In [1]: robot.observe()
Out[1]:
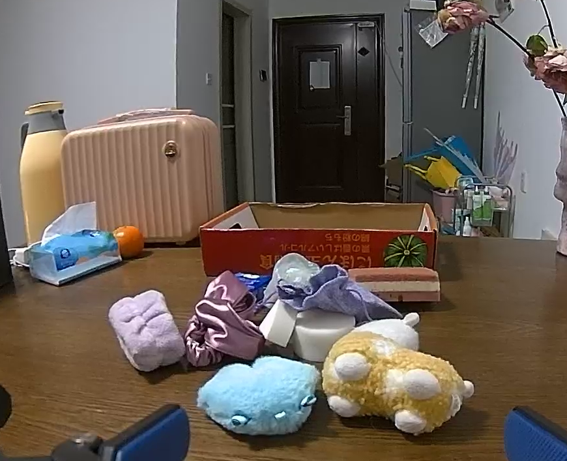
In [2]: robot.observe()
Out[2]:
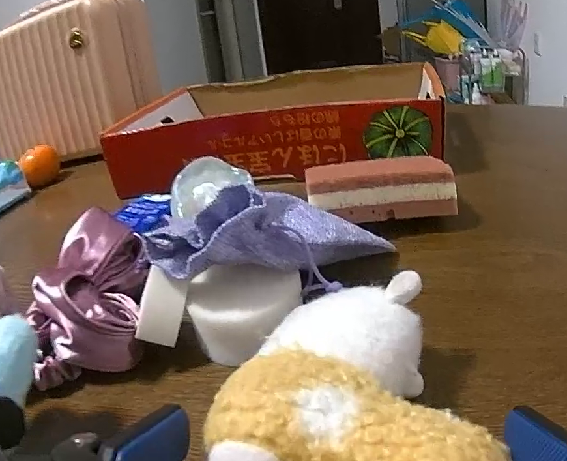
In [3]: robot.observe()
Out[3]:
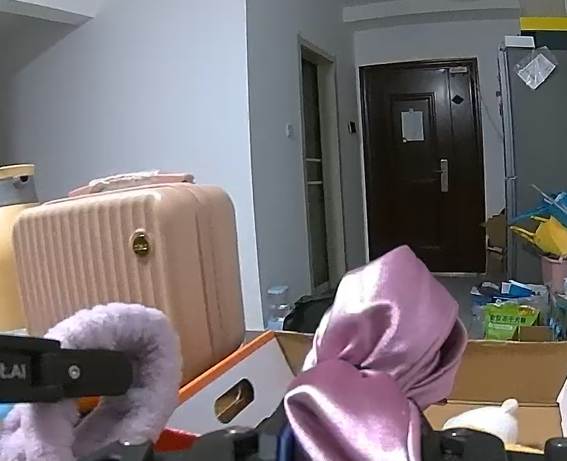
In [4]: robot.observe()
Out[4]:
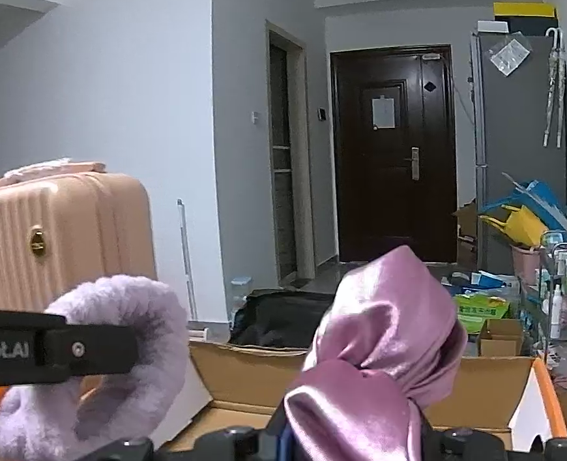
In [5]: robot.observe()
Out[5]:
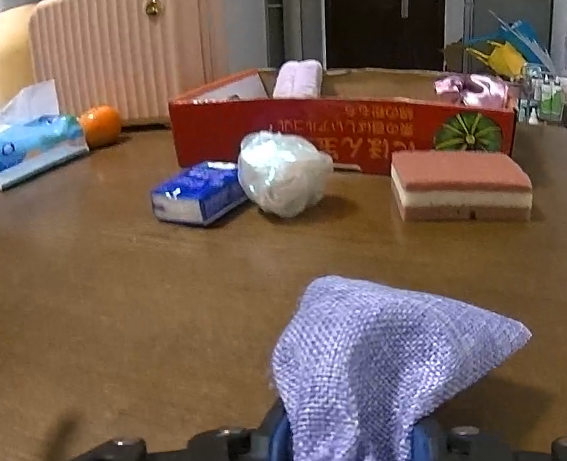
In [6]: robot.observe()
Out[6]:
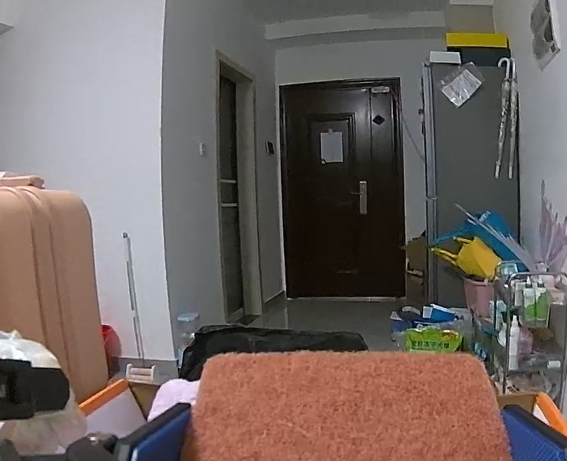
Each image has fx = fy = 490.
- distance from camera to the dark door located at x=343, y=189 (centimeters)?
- 463.5cm
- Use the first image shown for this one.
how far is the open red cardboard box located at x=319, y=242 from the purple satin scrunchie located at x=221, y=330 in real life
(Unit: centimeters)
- 24.9cm
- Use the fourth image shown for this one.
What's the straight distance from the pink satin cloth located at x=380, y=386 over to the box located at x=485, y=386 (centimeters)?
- 28.6cm
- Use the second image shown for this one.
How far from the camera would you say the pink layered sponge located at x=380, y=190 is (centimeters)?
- 30.7cm
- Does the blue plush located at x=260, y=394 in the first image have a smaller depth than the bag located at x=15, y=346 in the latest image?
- no
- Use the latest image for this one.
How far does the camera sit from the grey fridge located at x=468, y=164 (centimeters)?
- 264.8cm
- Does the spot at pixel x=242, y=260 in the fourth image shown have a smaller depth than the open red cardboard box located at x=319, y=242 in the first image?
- no
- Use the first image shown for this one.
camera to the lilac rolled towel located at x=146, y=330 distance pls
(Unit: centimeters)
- 41.8cm
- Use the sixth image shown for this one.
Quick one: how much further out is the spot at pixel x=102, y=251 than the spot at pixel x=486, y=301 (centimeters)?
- 63.2cm
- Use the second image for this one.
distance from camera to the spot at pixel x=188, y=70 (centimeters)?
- 326.5cm
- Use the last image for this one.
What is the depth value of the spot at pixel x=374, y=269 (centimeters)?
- 461.5cm
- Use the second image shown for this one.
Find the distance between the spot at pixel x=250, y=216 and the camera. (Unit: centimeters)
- 20.8cm
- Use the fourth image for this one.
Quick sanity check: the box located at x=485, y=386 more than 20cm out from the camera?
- yes
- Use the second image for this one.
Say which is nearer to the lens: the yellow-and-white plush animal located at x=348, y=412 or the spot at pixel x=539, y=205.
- the yellow-and-white plush animal located at x=348, y=412
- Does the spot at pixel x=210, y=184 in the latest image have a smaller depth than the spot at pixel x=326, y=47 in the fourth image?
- yes
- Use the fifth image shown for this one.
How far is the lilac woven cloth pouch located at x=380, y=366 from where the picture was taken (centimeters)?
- 11.7cm
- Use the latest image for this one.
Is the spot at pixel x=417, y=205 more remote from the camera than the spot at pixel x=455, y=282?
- yes
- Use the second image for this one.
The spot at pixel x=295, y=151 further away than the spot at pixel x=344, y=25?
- no
